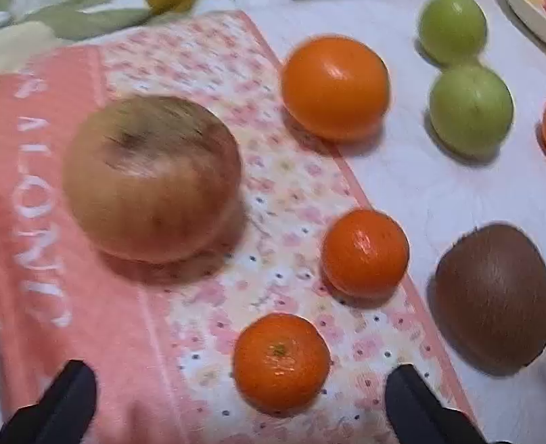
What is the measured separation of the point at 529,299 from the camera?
0.466 ft

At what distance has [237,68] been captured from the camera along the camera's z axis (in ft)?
0.824

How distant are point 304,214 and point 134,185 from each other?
0.090 m

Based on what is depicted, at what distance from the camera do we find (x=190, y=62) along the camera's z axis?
9.94 inches

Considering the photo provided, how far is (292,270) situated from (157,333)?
0.064m

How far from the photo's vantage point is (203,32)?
27.1cm

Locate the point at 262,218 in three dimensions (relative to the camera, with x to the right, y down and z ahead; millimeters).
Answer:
(-5, -2, 195)

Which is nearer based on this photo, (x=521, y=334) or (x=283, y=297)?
(x=521, y=334)

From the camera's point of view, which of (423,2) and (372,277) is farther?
(423,2)

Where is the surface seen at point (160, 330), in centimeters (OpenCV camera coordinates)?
(-4.6, 4.5, 16.4)

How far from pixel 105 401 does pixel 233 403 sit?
0.171ft

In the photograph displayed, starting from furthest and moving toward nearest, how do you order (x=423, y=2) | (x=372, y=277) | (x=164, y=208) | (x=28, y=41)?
1. (x=28, y=41)
2. (x=423, y=2)
3. (x=372, y=277)
4. (x=164, y=208)

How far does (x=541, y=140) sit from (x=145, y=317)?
270 millimetres

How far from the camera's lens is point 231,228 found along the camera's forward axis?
192 mm

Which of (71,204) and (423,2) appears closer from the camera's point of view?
(71,204)

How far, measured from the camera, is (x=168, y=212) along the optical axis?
0.137 m

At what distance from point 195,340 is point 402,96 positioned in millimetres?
191

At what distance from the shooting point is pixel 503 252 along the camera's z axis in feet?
0.492

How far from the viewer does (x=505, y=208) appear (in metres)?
0.209

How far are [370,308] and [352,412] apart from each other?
0.150 feet

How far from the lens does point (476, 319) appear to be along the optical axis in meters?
0.147

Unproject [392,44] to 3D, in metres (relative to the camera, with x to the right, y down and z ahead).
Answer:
(0.088, -0.131, 0.279)

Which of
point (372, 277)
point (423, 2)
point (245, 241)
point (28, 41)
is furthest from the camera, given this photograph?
point (28, 41)
